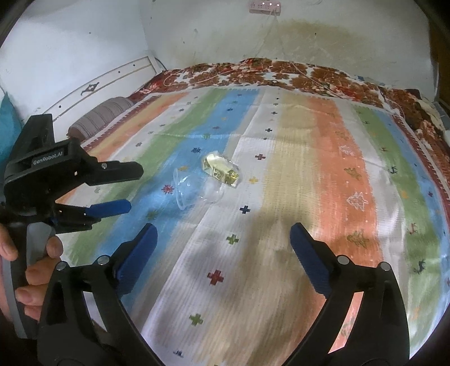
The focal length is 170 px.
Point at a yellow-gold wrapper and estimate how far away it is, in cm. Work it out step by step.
Position in the image: (222, 169)
Opposite edges: (215, 178), (228, 159)
Apparent size = √((228 - 215)² + (178 - 159)²) = 23 px
True size ≈ 4.0 cm
Depth = focal length × true size / apparent size = 170 × 4.0 / 23 = 29.6 cm
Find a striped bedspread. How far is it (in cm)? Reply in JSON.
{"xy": [309, 197], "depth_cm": 25.3}
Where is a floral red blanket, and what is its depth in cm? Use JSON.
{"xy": [253, 73], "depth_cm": 81.9}
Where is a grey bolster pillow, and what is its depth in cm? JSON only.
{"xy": [101, 118], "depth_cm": 68.8}
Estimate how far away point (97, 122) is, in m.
0.668
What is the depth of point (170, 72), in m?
1.075
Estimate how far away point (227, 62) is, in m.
0.968
